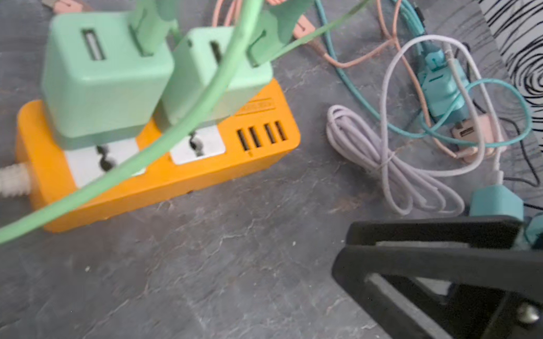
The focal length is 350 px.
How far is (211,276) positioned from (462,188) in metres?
0.311

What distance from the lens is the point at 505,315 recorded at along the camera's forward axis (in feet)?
0.481

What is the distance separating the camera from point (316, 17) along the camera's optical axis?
35.9 cm

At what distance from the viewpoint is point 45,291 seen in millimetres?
134

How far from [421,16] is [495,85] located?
0.540ft

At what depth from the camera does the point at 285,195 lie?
0.253 m

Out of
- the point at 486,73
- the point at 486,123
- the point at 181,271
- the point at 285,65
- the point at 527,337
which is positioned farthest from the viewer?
the point at 486,73

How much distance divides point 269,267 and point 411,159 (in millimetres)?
208

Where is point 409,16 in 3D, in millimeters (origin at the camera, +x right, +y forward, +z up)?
(140, 457, 151)

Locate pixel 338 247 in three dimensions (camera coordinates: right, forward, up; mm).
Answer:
(45, 268, -55)

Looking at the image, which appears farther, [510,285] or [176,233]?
[176,233]

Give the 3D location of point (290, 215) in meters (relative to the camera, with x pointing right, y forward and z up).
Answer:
(0.010, 0.249, -0.031)

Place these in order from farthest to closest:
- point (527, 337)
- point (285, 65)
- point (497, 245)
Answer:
point (285, 65), point (497, 245), point (527, 337)

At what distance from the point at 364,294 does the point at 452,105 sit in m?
0.279

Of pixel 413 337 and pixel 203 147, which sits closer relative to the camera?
pixel 413 337

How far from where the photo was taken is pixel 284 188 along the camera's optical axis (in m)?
0.255

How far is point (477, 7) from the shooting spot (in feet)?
2.071

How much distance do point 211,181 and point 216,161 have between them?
0.022 meters

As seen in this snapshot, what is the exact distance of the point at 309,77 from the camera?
320mm

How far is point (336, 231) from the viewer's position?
27.3 centimetres

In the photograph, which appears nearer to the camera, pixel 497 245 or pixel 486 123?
pixel 497 245

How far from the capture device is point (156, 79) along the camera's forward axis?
0.127 metres
